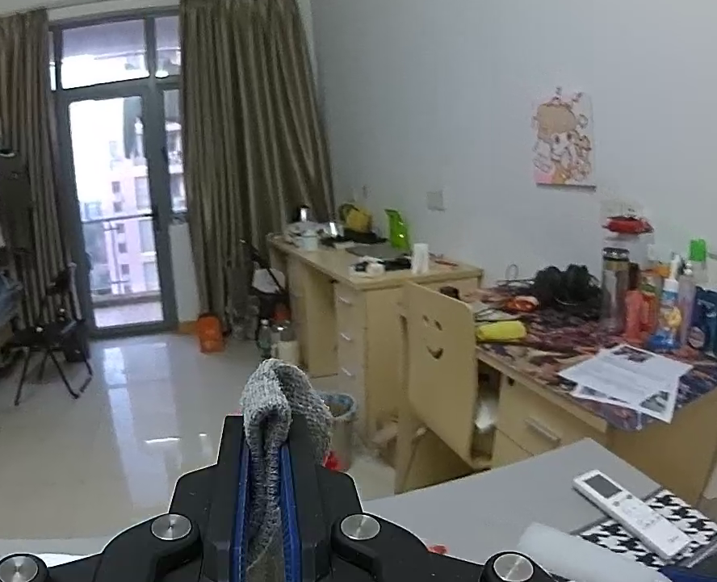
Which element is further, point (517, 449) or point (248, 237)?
point (248, 237)

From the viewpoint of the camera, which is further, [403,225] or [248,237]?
[248,237]

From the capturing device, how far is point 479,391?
1.253 metres

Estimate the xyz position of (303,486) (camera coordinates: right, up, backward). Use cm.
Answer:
(-1.0, -3.7, -9.0)

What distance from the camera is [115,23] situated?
3.244m

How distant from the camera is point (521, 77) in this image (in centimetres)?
165.0

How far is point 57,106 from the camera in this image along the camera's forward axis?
317.4cm

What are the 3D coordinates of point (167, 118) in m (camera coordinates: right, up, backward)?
(-1.456, 1.381, -3.546)

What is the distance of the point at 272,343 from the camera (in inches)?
117.02

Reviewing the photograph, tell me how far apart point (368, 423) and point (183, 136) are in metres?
2.604

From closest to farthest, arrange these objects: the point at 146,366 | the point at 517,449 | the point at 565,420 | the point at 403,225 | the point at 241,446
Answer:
the point at 241,446, the point at 565,420, the point at 517,449, the point at 403,225, the point at 146,366

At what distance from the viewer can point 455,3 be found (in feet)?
6.228

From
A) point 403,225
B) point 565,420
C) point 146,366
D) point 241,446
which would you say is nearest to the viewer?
point 241,446

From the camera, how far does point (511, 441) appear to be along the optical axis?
1.090 metres

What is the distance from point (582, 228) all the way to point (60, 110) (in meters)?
3.652

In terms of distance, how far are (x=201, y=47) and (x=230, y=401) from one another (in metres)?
2.651

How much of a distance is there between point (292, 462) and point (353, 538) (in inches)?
1.02

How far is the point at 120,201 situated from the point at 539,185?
3.140 m

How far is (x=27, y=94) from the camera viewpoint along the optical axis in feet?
9.615

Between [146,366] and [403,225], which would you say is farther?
[146,366]

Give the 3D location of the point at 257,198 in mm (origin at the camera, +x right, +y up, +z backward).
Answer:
(-761, 718, -3735)

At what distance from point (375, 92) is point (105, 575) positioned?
10.030ft

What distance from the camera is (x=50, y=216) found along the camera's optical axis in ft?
10.405
